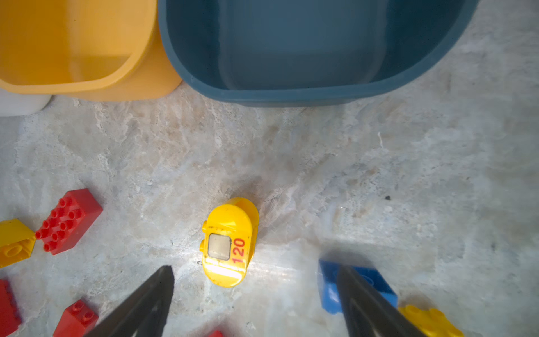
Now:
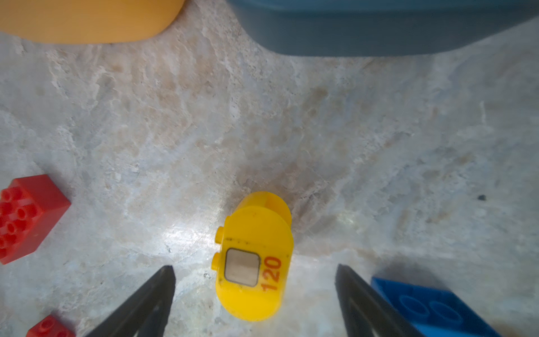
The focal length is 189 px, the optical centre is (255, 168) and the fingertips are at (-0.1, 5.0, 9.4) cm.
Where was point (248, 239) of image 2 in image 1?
[223, 227]
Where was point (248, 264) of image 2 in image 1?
[223, 245]
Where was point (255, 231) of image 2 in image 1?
[227, 220]
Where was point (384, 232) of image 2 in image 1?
[324, 224]
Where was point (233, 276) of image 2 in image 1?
[214, 253]
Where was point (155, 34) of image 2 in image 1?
[167, 93]
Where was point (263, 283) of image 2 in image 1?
[233, 257]
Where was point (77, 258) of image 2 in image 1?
[104, 252]
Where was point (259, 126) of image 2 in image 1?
[235, 151]
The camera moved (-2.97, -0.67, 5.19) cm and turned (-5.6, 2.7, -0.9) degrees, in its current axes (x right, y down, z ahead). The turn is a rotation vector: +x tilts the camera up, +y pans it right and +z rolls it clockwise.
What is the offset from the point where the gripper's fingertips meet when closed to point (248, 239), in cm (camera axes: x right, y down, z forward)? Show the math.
Match in image 1: (223, 227)
Lens distortion: small
Corrected for the turn = (223, 227) rotated by (5.6, -2.7, 0.9) degrees = (214, 207)
Shift in x = 214 - 248 = -34 px
Pixels from centre = 214 - 255 = -41 px
Depth = (focal length * move right - pixels from centre * move ahead) / shift = (189 * (-2.97) - (-41) * 5.19) / (-34) = (-561.33 - (-212.79)) / (-34) = -348.54 / (-34) = 10.3 cm
Right of the camera ~ -0.4 cm
Down from the camera ~ 3.6 cm
Offset = (right, down, depth) - fingertips = (-0.4, 3.6, 10.3) - (-0.1, 5.0, 9.4) = (-0.3, -1.4, 0.9) cm
If I closed now, would that point be between the fingertips? maybe
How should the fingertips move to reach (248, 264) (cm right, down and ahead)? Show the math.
Match in image 1: (223, 245)
Lens distortion: small
Corrected for the turn = (223, 245) rotated by (5.6, -2.7, 0.9) degrees = (214, 224)
Shift in y = 224 - 264 = -40 px
Pixels from centre = 224 - 168 = 56 px
Depth = (focal length * move down - pixels from centre * move ahead) / shift = (189 * (-0.67) - 56 * 5.19) / (-40) = (-126.63 - 290.64) / (-40) = -417.27 / (-40) = 10.4 cm
Right of the camera ~ -0.4 cm
Down from the camera ~ 5.0 cm
Offset = (right, down, depth) - fingertips = (-0.4, 5.0, 10.4) - (-0.1, 5.0, 9.4) = (-0.3, 0.0, 1.0) cm
If I closed now, would that point be between the fingertips? maybe
